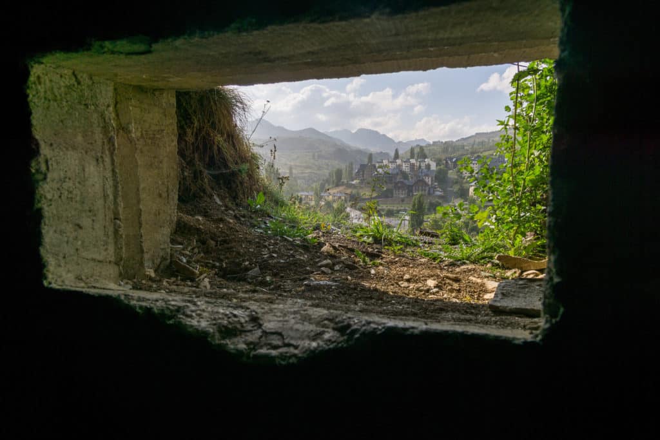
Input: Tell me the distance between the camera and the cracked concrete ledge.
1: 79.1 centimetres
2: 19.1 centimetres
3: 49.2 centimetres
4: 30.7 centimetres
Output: 1
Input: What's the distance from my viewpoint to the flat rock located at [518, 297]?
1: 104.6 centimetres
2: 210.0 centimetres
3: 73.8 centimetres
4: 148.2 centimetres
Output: 1
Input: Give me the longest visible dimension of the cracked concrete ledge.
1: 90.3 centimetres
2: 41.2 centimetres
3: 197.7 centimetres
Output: 1
